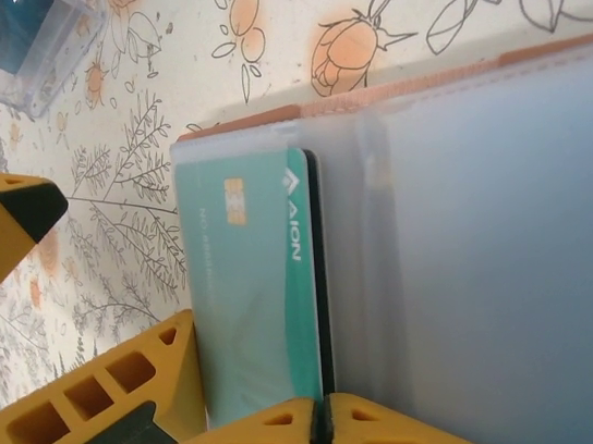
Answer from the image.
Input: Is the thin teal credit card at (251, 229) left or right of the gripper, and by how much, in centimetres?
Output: left: 1.6 cm
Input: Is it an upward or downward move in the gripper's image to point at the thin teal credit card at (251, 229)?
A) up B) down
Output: A
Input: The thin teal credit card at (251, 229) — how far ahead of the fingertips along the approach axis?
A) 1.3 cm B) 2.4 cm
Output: B
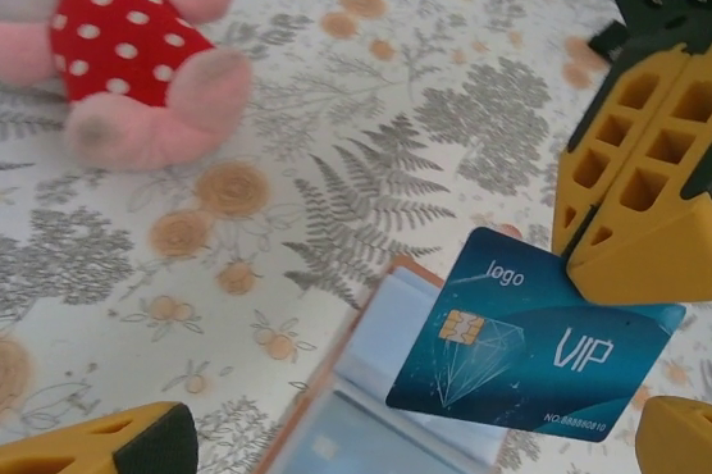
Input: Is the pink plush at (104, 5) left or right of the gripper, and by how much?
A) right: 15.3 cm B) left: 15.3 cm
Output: B
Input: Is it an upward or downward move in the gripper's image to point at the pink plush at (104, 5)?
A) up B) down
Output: A
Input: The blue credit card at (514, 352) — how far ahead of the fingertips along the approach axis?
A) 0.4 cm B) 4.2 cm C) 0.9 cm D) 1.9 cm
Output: B
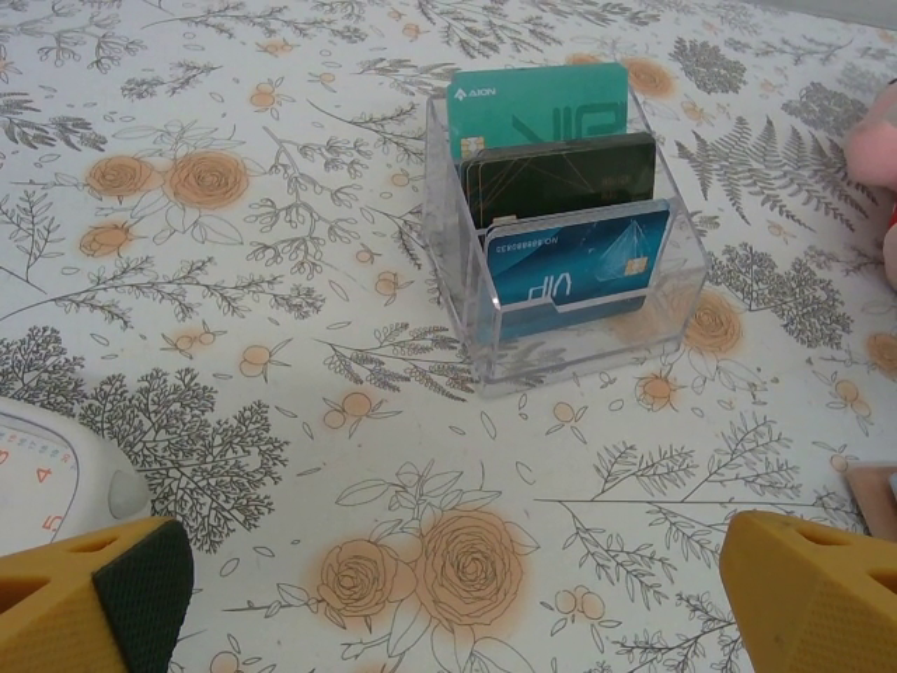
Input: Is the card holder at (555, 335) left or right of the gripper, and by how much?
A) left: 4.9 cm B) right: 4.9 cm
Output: B
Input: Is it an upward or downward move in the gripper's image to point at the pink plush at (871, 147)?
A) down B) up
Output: B
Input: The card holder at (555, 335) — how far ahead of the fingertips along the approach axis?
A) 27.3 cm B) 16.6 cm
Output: B
